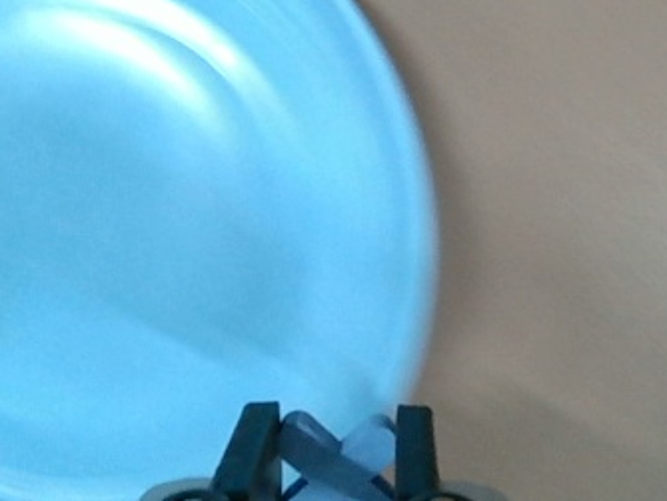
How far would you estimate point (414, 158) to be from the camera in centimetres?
17.8

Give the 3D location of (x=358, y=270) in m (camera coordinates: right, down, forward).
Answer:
(0.007, 0.005, 0.198)

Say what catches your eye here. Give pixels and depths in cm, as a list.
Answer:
- blue letter (338, 468): 15.0 cm

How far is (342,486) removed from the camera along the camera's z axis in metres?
0.149

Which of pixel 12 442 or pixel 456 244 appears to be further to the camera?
pixel 12 442

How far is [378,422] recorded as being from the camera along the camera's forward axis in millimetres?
154

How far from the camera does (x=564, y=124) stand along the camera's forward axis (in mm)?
199

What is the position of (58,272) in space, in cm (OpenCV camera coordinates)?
(-7.5, 0.6, 21.8)

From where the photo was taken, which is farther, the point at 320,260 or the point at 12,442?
the point at 12,442

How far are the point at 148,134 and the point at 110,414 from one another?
0.079m

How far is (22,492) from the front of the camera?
228 millimetres

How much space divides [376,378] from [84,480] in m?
0.092

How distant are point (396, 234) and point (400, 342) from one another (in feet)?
0.086

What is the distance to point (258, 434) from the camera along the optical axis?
15.1cm

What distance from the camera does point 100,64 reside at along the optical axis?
20.6 centimetres

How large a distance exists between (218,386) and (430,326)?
0.060 metres

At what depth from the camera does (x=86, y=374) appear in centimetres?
22.3
